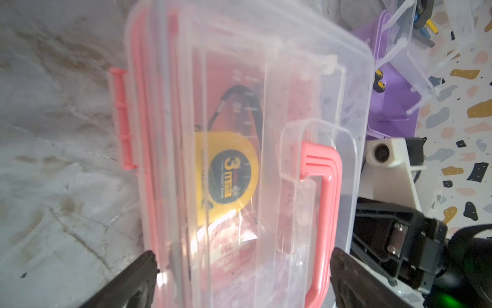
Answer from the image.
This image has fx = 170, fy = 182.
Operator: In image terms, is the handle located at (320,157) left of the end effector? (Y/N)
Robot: N.
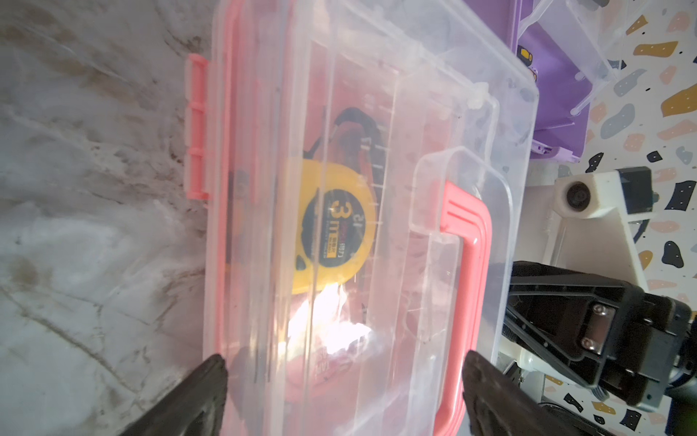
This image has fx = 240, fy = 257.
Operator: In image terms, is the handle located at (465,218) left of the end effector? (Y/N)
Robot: N.
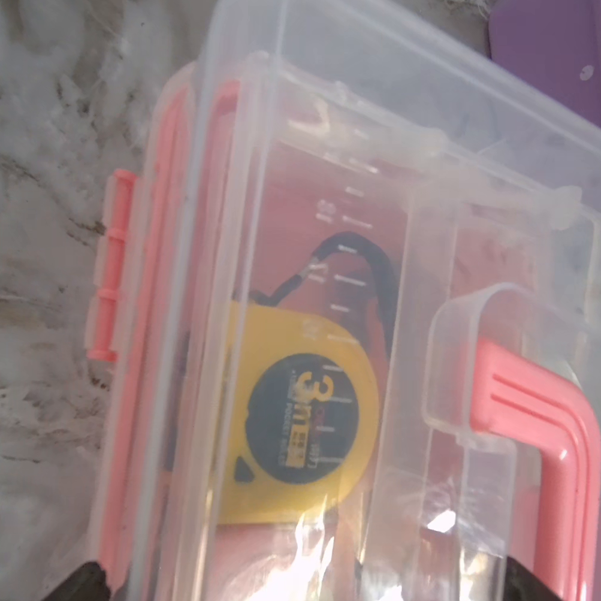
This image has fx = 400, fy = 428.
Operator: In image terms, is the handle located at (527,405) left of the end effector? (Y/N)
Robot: N.
